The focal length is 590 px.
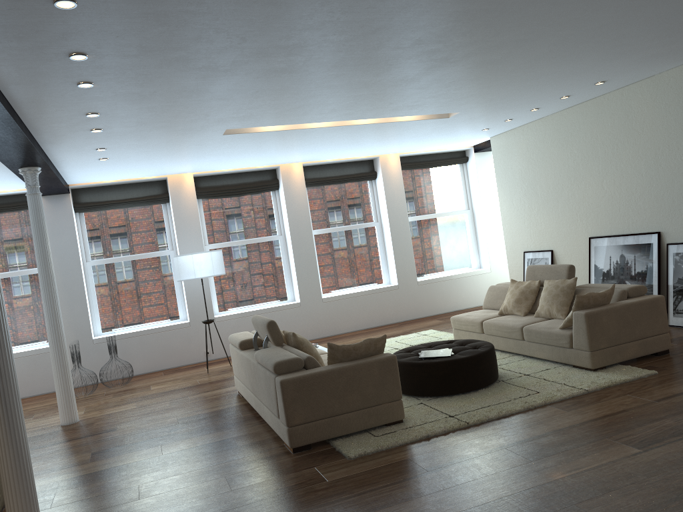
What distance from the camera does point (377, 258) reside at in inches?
428

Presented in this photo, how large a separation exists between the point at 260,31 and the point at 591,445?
3473mm

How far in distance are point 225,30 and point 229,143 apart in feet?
12.2

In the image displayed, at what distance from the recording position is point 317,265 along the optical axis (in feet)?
34.4

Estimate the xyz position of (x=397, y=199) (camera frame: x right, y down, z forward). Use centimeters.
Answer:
(101, -102, 1068)

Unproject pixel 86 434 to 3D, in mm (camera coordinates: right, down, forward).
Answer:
(-2621, 1833, 6077)

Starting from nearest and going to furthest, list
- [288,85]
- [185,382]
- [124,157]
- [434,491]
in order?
[434,491]
[288,85]
[124,157]
[185,382]

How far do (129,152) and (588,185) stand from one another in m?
6.09

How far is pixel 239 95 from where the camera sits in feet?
17.3

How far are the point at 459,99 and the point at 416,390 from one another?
132 inches

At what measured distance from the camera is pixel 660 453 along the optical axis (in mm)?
3631

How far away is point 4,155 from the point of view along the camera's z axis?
19.0 feet

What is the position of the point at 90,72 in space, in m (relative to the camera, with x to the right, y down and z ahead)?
(-1.75, -1.28, 4.12)

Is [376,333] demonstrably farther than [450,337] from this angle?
Yes

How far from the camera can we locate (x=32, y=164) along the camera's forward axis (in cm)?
640

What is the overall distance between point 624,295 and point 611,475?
2.95 meters

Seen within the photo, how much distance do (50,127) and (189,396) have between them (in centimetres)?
346

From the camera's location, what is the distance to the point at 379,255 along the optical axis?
10.9 meters

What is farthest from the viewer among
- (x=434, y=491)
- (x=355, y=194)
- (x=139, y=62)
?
(x=355, y=194)

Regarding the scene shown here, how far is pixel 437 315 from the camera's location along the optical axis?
10.8m

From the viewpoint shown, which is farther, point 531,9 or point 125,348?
point 125,348

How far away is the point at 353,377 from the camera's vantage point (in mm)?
4744

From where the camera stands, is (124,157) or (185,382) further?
(185,382)
